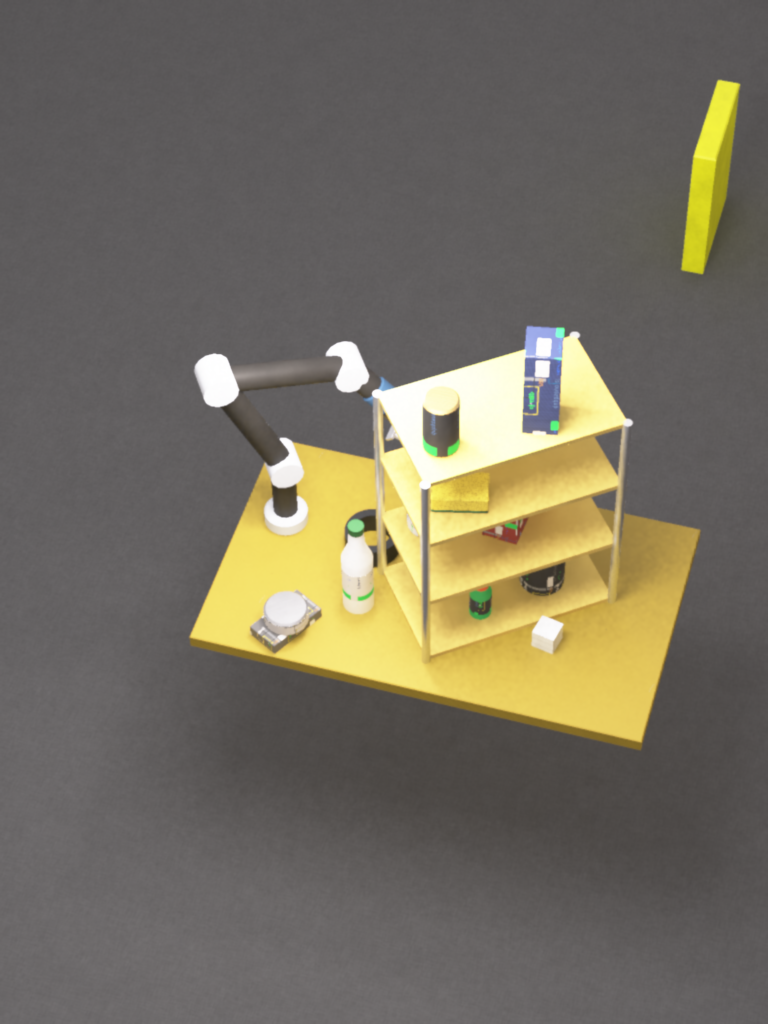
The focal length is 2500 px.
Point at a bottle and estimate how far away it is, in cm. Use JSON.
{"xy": [357, 571], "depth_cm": 469.5}
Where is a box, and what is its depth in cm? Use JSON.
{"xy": [542, 380], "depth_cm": 428.9}
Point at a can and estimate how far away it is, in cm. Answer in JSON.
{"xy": [286, 613], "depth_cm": 472.3}
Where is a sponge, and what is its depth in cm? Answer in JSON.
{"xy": [462, 495], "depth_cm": 448.2}
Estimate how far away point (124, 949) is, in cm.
507.8
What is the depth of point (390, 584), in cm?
482.8
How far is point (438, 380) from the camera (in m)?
4.485
